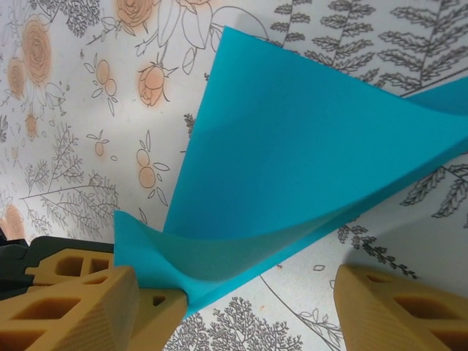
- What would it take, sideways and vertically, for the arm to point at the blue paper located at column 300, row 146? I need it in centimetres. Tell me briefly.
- 2.0cm right and 3.9cm up, roughly.
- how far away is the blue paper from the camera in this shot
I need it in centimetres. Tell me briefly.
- The blue paper sits about 9.2cm away.
